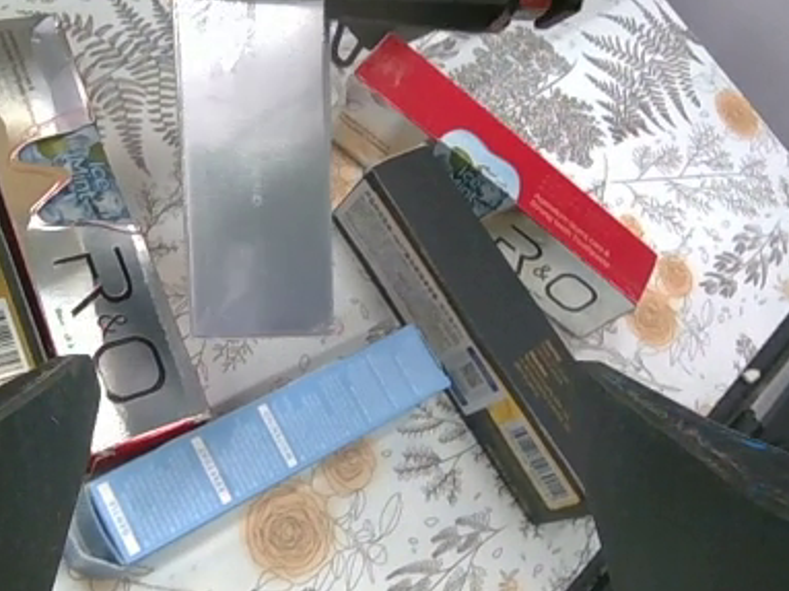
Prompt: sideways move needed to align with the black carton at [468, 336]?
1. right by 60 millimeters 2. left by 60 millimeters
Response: 1. right by 60 millimeters

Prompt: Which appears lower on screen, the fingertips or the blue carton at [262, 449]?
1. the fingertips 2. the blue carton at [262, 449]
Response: 2. the blue carton at [262, 449]

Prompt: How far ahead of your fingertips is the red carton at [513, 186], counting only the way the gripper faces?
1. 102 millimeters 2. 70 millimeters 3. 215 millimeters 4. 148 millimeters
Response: 3. 215 millimeters

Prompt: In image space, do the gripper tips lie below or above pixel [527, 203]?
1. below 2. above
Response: 1. below

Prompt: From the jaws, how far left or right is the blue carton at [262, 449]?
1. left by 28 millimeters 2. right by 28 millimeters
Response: 1. left by 28 millimeters

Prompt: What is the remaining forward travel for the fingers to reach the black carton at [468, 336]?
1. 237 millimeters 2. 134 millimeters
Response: 2. 134 millimeters

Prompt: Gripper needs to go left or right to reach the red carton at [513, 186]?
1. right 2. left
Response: 1. right

